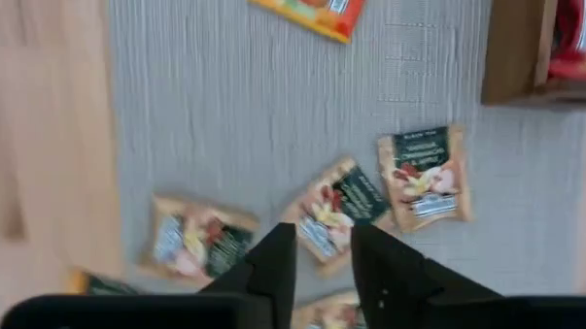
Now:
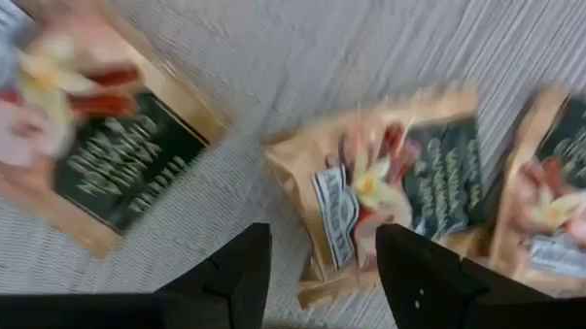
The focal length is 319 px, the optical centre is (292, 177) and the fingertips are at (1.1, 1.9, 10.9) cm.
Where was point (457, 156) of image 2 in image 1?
[358, 187]
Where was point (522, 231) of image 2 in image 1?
[407, 202]
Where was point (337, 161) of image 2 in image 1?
[305, 214]
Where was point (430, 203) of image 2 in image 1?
[358, 211]
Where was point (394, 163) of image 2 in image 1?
[333, 202]
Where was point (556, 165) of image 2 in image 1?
[407, 166]
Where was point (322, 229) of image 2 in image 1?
[313, 244]
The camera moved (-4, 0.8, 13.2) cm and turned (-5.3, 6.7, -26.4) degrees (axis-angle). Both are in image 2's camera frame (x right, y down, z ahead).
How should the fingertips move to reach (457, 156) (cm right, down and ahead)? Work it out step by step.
Match in image 1: (358, 187)
Lens distortion: small
Corrected for the turn = (358, 187) rotated by (5.3, -6.7, 26.4) degrees = (317, 178)
Shift in x = 317 - 457 = -140 px
Pixels from centre = 317 - 292 = 25 px
Depth = (focal length * move right - pixels from centre * move ahead) / shift = (319 * (-4) - 25 * 13.2) / (-140) = (-1276 - 330) / (-140) = -1606 / (-140) = 11.5 cm
Right of the camera = (x - centre x) * depth / focal length = (457 - 292) * 11.5 / 319 = 5.9 cm
Down from the camera = (y - centre y) * depth / focal length = (156 - 177) * 11.5 / 319 = -0.8 cm
From the fingertips = (right, down, depth) - fingertips = (5.9, -0.8, 11.5) - (1.1, 1.9, 10.9) = (4.8, -2.7, 0.6) cm
Would closing now pinch that exact spot? no
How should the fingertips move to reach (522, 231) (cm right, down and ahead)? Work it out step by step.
Match in image 1: (407, 202)
Lens distortion: small
Corrected for the turn = (407, 202) rotated by (5.3, -6.7, 26.4) degrees = (351, 211)
Shift in x = 351 - 522 = -171 px
Pixels from centre = 351 - 292 = 59 px
Depth = (focal length * move right - pixels from centre * move ahead) / shift = (319 * (-4) - 59 * 13.2) / (-171) = (-1276 - 778.8) / (-171) = -2054.8 / (-171) = 12.0 cm
Right of the camera ~ 8.8 cm
Down from the camera ~ 2.1 cm
From the fingertips = (right, down, depth) - fingertips = (8.8, 2.1, 12.0) - (1.1, 1.9, 10.9) = (7.7, 0.2, 1.1) cm
Would closing now pinch that exact spot? no
